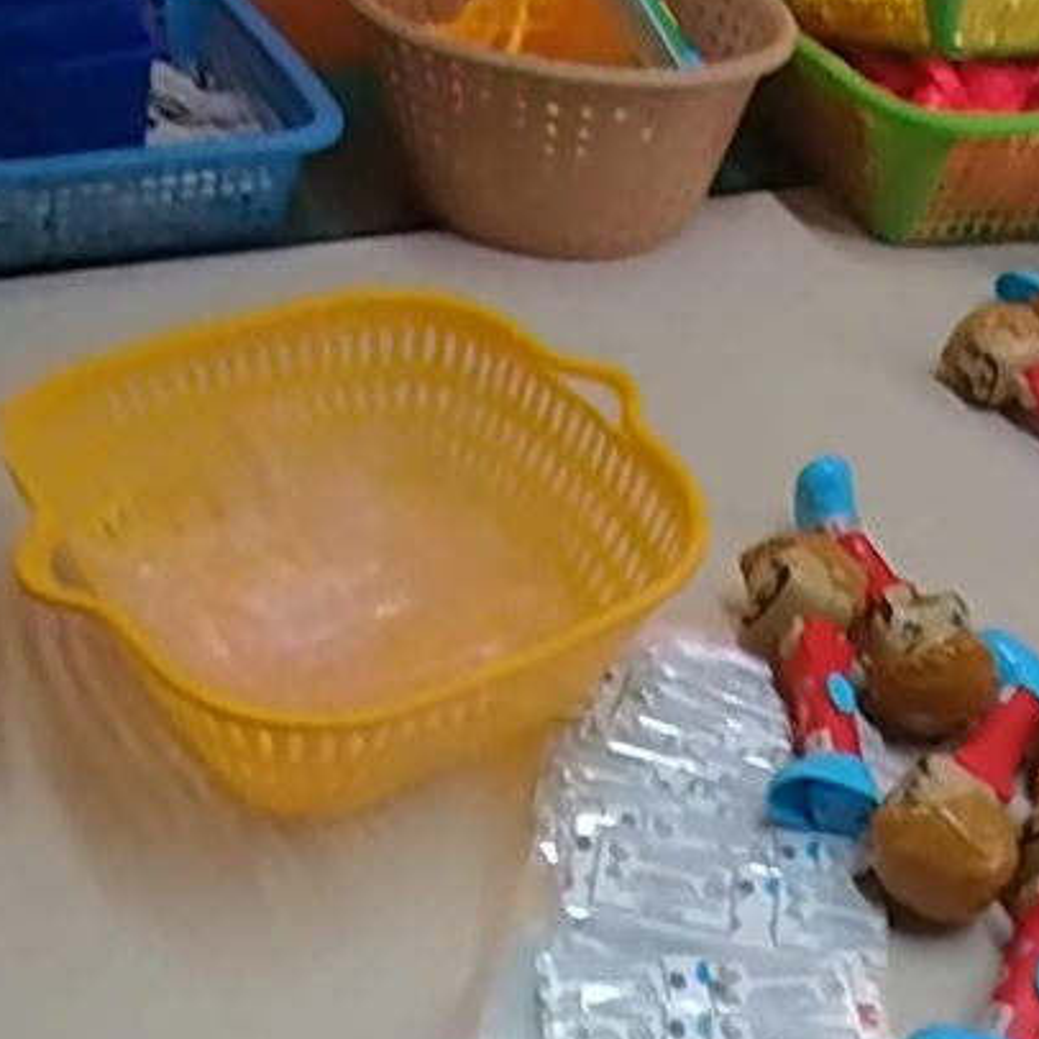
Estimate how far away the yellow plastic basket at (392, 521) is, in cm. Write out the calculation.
Edges: (14, 550), (706, 550)
Actual size ≈ 23.7 cm
Size in pixels = 706 - 14 = 692 px
Focal length ≈ 1470 px
Distance = focal length · actual size / size in pixels = 1470 · 23.7 / 692 = 50.3 cm
